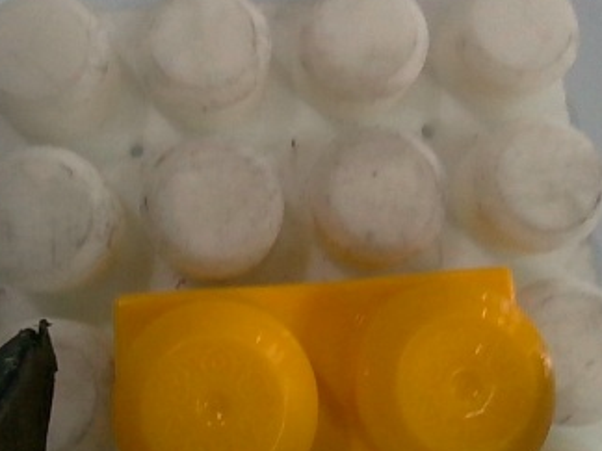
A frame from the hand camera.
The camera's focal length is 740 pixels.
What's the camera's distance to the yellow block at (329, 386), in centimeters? ~10.4 cm
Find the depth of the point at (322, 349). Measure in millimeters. ~104 mm
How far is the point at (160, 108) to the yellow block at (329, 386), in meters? ~0.064 m
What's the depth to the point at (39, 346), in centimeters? ~9.3 cm
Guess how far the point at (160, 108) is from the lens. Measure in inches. ~5.5 in
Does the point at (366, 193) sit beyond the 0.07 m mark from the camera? Yep
